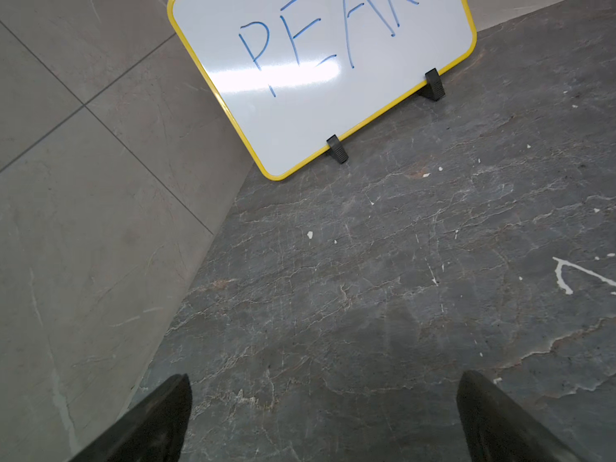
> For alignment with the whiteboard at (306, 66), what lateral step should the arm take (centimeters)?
1.9 cm to the left, approximately.
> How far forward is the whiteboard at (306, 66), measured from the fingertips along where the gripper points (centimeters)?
30.5 cm along the approach axis.
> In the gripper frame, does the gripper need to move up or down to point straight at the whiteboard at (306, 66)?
It's up in the gripper's frame.
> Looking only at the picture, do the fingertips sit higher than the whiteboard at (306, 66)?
No.
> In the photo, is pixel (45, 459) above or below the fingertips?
Pixel (45, 459) appears below the fingertips in the photo.
